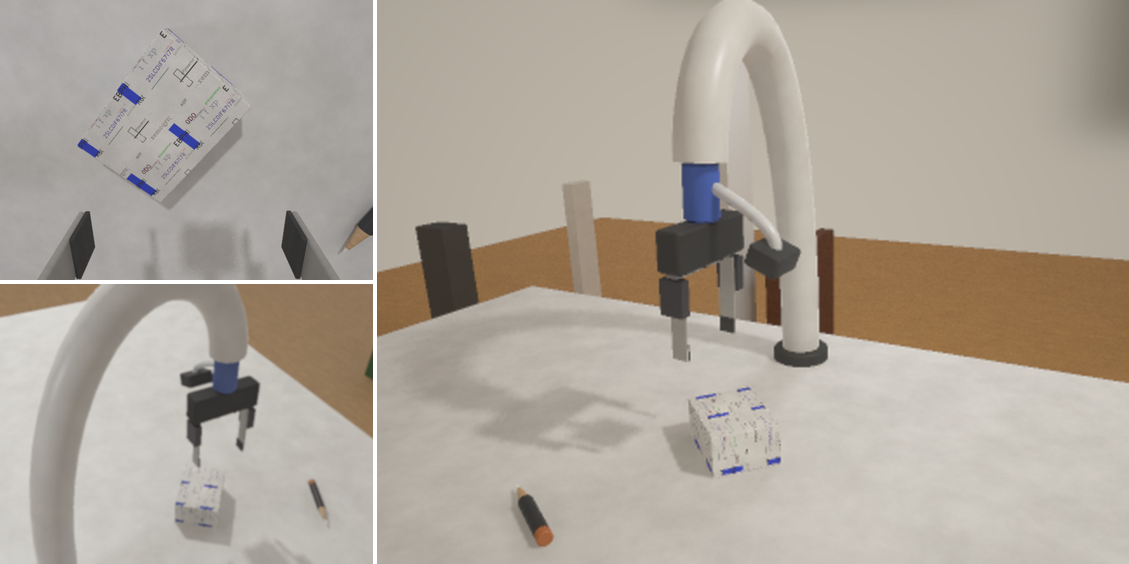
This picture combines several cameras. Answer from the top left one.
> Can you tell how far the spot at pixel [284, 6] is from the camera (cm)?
21.9 cm
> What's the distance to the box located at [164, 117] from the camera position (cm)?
20.3 cm
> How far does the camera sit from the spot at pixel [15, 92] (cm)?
25.1 cm
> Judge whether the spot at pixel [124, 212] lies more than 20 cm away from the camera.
yes
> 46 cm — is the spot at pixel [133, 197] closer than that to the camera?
yes
